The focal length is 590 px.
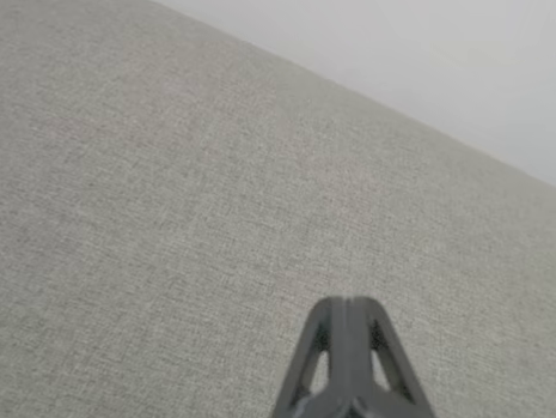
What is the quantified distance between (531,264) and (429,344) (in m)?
0.123

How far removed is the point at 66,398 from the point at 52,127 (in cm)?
15.1

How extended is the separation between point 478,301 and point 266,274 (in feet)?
0.381

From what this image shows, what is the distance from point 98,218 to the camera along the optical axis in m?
0.264

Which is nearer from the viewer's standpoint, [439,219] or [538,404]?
[538,404]

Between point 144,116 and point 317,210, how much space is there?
0.108 m

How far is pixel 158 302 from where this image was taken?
239 millimetres

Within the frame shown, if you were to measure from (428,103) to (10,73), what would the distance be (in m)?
0.463

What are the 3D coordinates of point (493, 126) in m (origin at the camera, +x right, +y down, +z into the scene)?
(0.251, -0.098, 0.673)

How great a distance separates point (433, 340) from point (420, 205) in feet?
0.359

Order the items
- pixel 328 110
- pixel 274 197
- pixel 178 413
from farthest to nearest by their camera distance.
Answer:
1. pixel 328 110
2. pixel 274 197
3. pixel 178 413

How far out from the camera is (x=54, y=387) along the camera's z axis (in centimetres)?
20.2

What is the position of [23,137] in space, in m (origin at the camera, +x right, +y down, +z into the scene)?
(-0.118, -0.034, 0.292)

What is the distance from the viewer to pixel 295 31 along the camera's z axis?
65.3 cm

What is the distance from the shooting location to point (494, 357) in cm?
27.2

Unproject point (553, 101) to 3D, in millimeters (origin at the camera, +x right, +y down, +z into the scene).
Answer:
(312, -124, 645)

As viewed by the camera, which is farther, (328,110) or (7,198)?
(328,110)

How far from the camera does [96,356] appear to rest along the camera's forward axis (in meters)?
0.214

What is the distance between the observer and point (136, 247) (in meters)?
0.258

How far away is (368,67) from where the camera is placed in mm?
660

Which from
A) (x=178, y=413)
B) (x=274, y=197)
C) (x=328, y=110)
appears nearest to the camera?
(x=178, y=413)

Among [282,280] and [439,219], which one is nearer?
[282,280]

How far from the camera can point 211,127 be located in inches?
13.78
